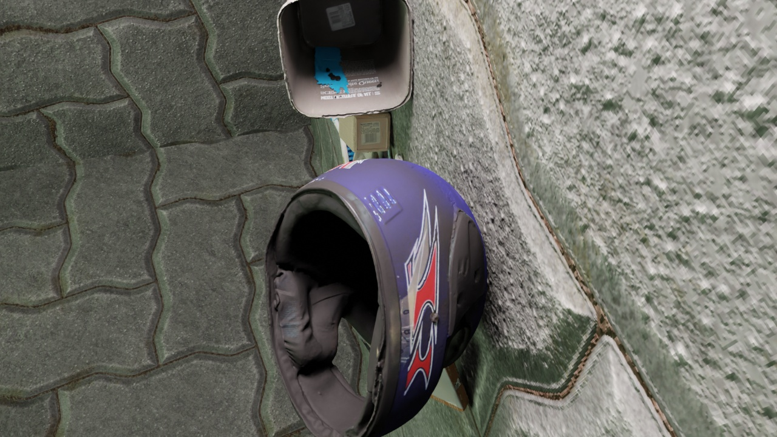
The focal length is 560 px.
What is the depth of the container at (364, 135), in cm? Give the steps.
Edges: (338, 132), (390, 132)
Actual size ≈ 10.6 cm
Size in the image = 390 − 338 = 52 px
Depth = focal length × actual size / size in the image = 560 × 10.6 / 52 = 114.2 cm
